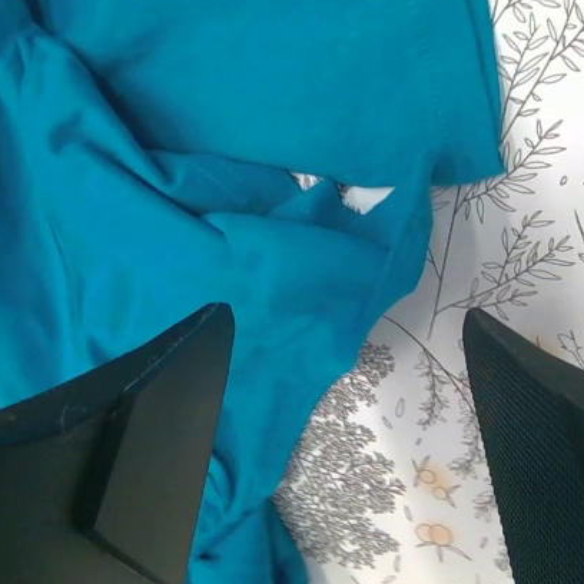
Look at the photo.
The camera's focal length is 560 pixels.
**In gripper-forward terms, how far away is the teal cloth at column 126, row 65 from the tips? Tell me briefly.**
Looks like 97 millimeters.

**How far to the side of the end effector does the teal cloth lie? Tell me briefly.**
Approximately 79 millimeters left.

